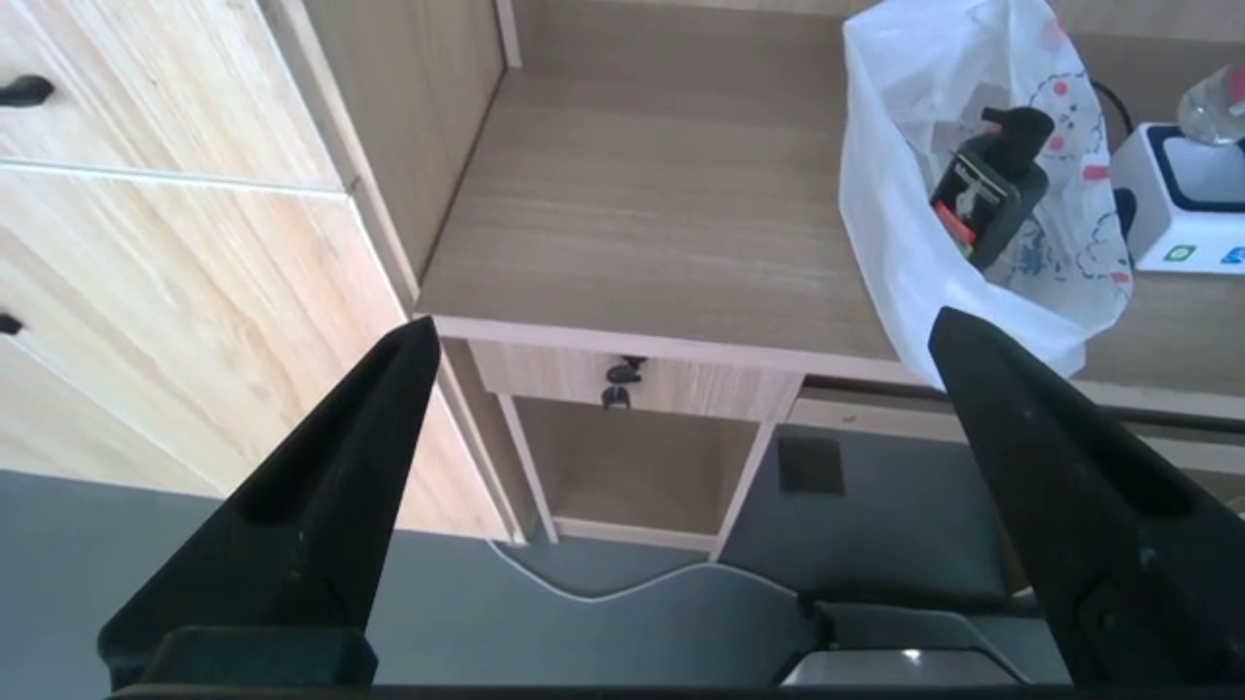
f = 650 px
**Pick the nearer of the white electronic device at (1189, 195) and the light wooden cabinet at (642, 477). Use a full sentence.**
In the depth comparison of the white electronic device at (1189, 195) and the light wooden cabinet at (642, 477), the closer one is the white electronic device.

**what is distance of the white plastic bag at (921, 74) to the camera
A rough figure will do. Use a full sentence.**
The scene depth at the white plastic bag at (921, 74) is 598 millimetres.

